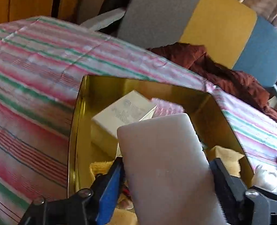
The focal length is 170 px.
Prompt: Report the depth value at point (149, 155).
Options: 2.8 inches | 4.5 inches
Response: 4.5 inches

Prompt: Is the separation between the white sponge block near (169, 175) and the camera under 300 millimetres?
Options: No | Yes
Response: Yes

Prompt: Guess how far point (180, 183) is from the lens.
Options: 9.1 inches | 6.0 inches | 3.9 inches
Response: 3.9 inches

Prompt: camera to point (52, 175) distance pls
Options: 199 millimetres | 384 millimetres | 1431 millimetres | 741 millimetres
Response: 199 millimetres

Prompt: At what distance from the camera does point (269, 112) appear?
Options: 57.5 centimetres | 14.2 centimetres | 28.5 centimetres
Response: 57.5 centimetres

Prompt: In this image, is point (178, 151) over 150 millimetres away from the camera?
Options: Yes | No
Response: No

